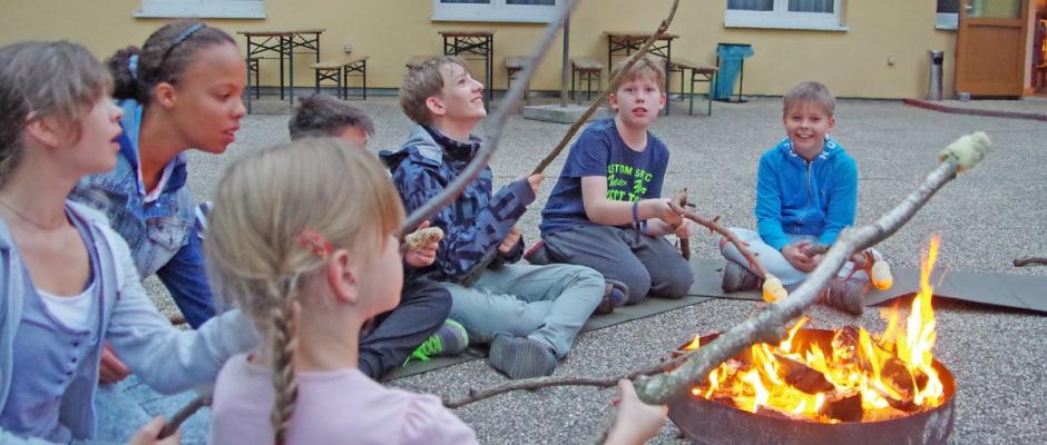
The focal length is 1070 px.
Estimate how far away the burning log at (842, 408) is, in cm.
274.4
